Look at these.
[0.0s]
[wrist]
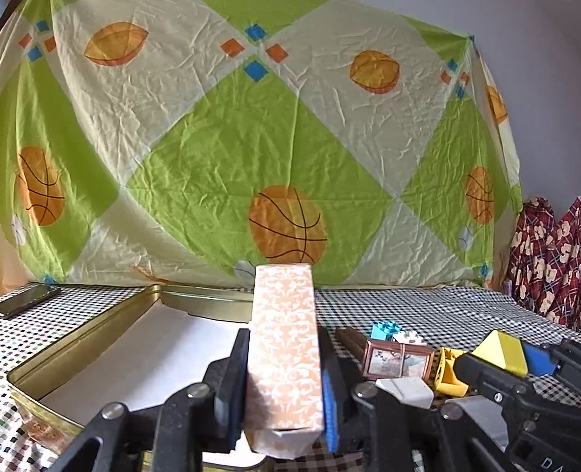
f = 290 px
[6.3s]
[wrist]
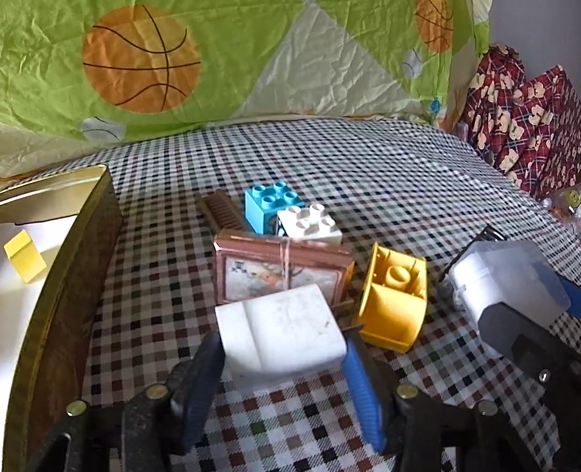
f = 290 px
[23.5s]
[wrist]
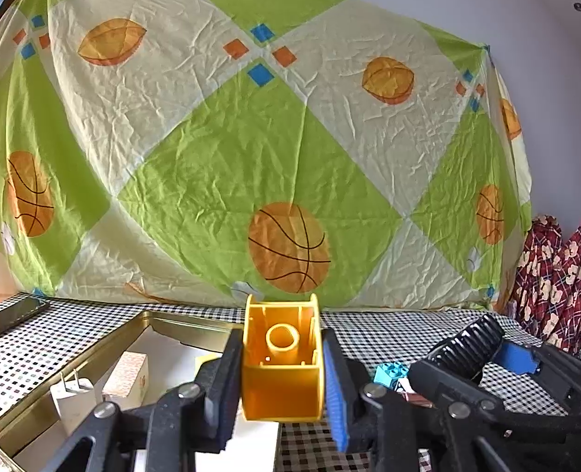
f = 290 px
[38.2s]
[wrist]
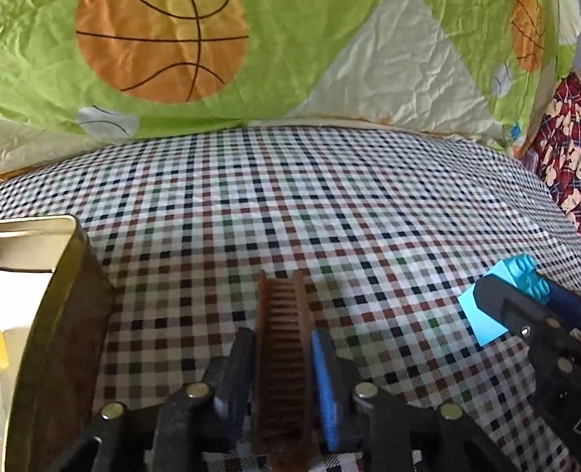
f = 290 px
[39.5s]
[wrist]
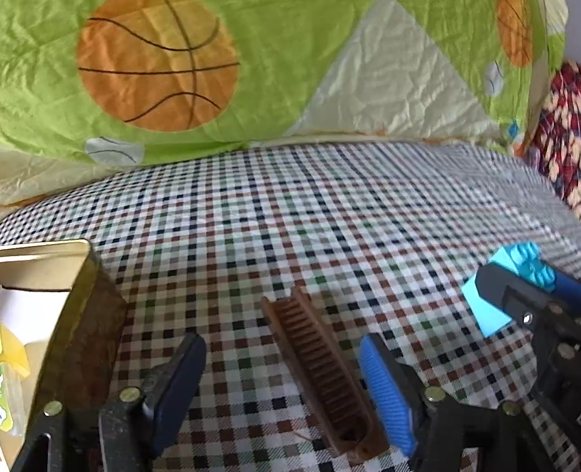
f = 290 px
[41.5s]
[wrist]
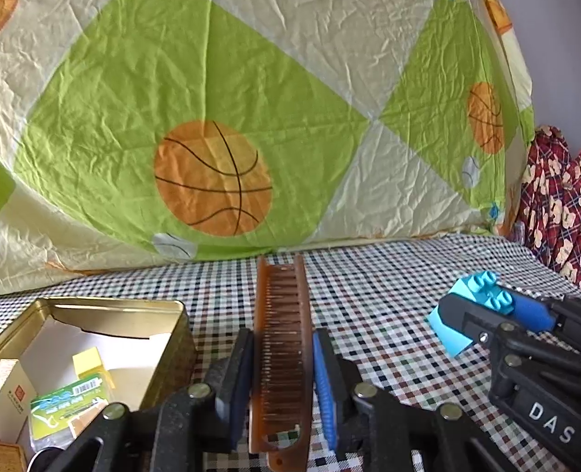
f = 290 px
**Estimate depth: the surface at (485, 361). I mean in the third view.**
Roughly 5.0in.

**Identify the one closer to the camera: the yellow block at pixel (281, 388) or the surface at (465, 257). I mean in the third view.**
The yellow block at pixel (281, 388).

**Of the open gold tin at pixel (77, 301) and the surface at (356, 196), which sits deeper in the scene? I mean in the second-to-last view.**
The surface at (356, 196).

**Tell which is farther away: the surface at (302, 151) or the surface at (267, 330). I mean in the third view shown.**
The surface at (302, 151).

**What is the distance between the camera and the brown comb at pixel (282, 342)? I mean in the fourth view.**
Roughly 4.4in.

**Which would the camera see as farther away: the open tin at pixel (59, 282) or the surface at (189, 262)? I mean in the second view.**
The surface at (189, 262).

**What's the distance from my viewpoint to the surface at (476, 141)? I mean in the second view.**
Roughly 24.2in.

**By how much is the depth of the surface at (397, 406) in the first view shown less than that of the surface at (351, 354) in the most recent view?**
6.7in.

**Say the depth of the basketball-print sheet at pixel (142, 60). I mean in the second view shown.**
Roughly 10.7in.

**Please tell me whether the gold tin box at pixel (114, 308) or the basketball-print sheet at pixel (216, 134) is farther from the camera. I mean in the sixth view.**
The basketball-print sheet.

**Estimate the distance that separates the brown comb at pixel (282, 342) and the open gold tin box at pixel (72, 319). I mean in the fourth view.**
Roughly 3.6in.

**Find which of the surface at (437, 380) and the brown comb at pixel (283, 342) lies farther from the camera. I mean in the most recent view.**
The surface at (437, 380).

